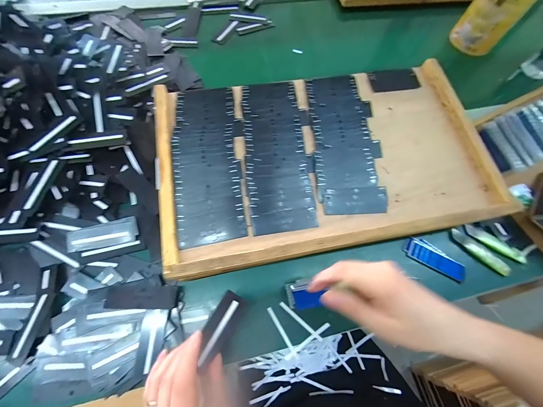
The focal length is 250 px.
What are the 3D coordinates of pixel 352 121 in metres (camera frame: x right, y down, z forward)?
(0.134, -0.135, 0.416)

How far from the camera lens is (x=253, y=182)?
366 mm

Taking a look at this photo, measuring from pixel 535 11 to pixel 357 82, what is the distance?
3.842ft

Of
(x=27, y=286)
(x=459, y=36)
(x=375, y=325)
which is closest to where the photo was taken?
(x=375, y=325)

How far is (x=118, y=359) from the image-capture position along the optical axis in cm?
31.9

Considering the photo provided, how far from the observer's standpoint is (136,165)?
1.363ft

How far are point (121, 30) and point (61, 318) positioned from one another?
56.5cm

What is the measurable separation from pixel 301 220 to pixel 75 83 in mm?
431

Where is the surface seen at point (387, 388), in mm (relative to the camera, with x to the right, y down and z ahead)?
(209, 333, 454)

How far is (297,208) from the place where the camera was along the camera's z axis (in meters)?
0.358

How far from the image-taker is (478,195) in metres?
0.395

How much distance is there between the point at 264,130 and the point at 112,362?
377 millimetres

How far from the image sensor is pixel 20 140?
0.385m

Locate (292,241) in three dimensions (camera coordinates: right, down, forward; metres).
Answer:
(0.029, 0.052, 0.345)

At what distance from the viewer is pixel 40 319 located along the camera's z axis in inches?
13.19

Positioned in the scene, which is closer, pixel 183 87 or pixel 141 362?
pixel 141 362

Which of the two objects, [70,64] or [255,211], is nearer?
[255,211]

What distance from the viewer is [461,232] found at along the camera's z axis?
437 millimetres

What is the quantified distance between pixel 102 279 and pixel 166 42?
49.5 cm

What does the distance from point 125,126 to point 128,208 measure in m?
0.138

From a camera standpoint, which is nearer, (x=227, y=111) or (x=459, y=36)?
(x=227, y=111)

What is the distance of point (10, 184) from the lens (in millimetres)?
380

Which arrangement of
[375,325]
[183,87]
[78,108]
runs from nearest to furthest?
[375,325], [78,108], [183,87]
